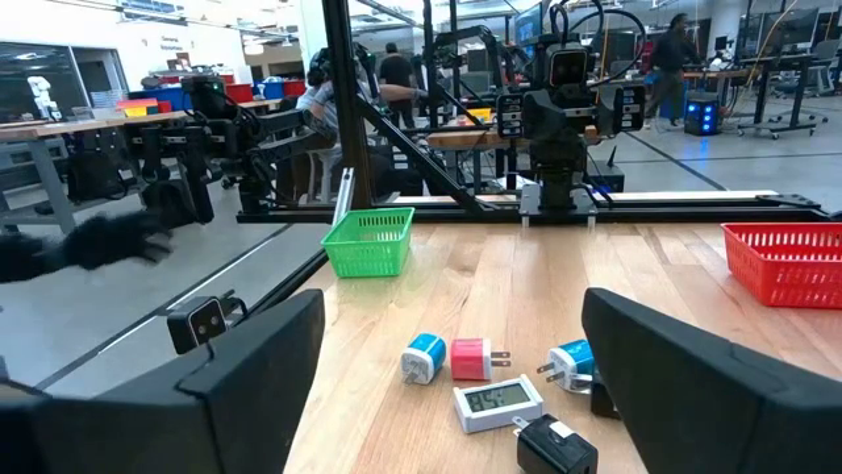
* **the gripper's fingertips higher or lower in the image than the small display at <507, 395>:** higher
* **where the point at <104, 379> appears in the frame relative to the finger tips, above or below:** below
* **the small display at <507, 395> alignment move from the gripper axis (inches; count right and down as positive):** 2.3, 7.1
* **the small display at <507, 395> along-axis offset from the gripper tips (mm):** 172
